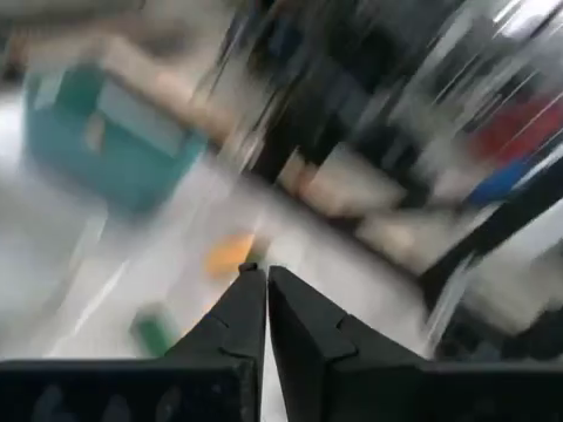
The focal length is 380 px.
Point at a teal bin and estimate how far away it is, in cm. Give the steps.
Pixel: (93, 150)
Endpoints: (25, 86), (177, 181)
Span in pixels = sqrt((177 - 25)^2 + (181 - 86)^2) = 179 px
Physical span ≈ 19.7 cm
Depth = focal length * physical span / span in pixels = 380 * 19.7 / 179 = 41.8 cm
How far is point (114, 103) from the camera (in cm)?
56.5
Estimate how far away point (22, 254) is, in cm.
36.6
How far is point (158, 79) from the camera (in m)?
0.72
